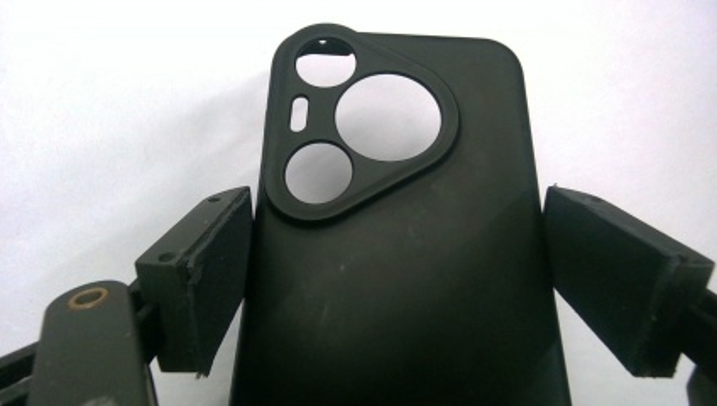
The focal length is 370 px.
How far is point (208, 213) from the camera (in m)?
0.079
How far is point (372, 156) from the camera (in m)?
0.160
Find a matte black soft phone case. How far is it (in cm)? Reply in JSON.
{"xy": [399, 313], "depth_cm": 8.6}
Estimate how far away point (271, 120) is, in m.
0.098
